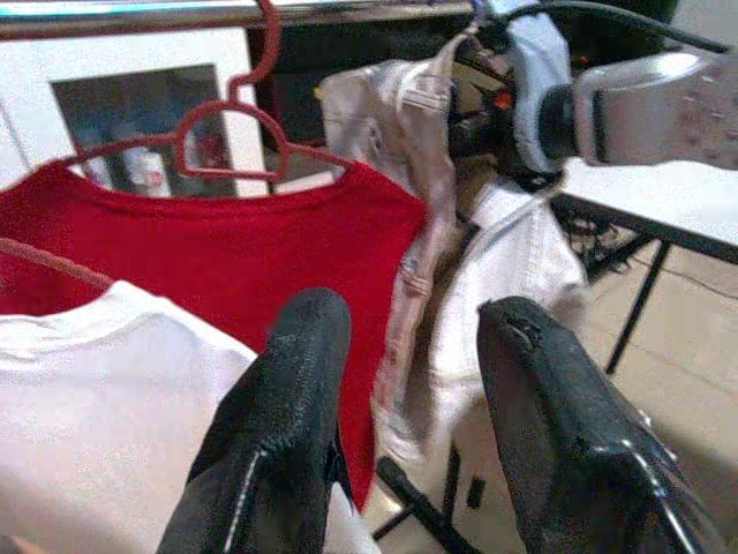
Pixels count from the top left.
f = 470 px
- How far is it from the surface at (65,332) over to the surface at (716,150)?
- 361 mm.
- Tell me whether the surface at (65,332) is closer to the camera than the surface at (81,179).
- Yes.
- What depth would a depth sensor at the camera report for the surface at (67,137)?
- 702 mm.
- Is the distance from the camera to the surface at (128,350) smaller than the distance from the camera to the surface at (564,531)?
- No.
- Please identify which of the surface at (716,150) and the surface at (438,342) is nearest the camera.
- The surface at (716,150).
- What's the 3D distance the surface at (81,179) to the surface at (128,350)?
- 155 mm.
